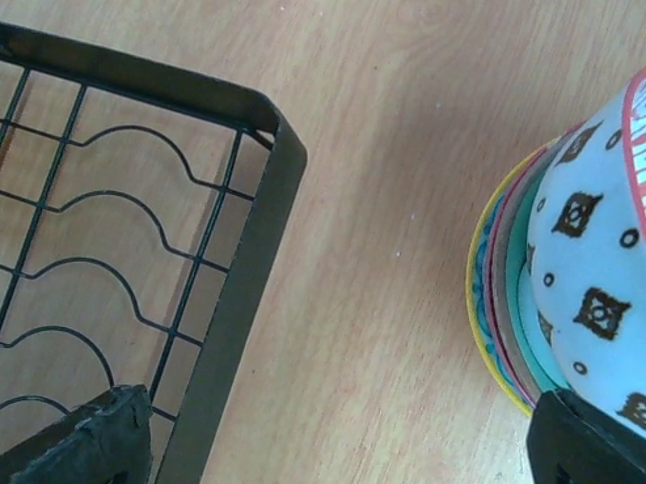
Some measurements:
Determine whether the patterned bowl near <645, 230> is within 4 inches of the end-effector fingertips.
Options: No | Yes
Yes

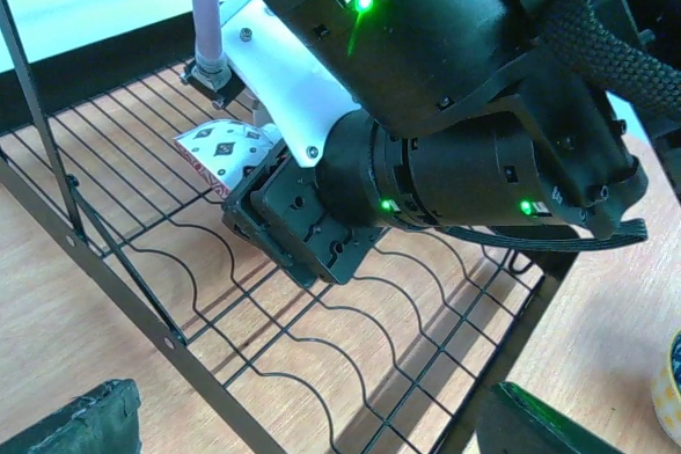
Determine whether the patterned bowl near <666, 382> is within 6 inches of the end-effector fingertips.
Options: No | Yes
No

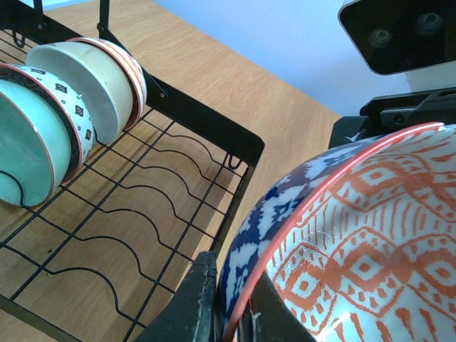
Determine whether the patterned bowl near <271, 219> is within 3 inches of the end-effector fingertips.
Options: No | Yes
Yes

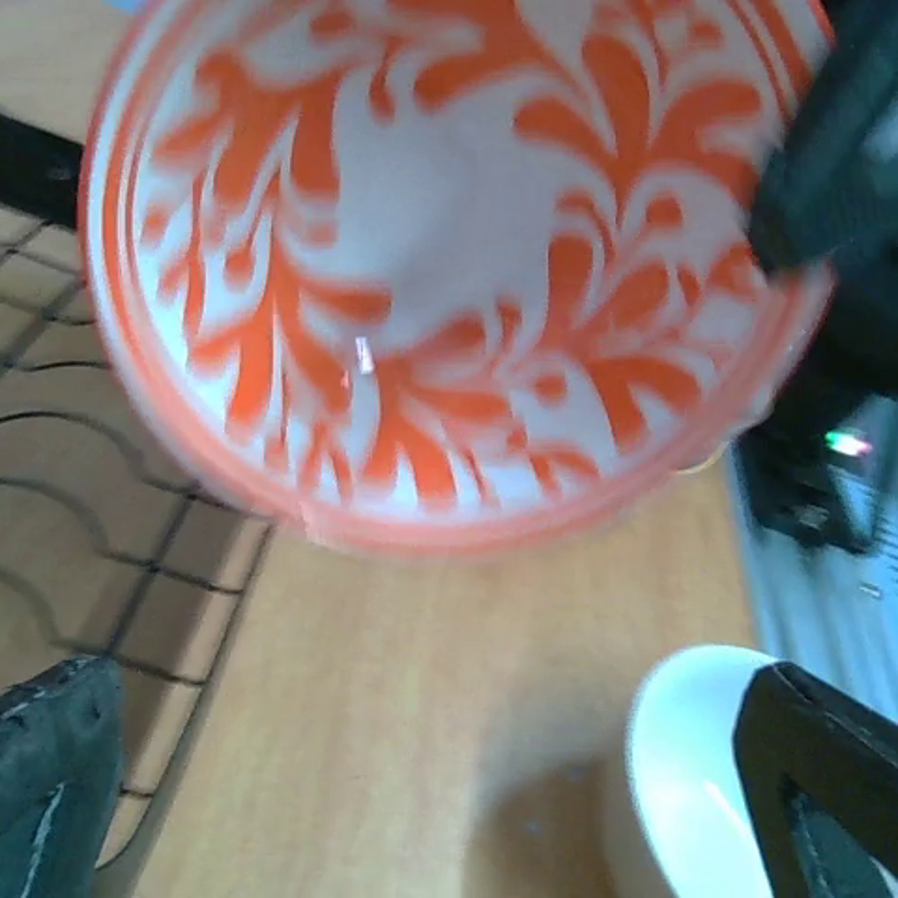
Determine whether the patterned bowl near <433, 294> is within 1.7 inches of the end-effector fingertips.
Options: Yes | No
No

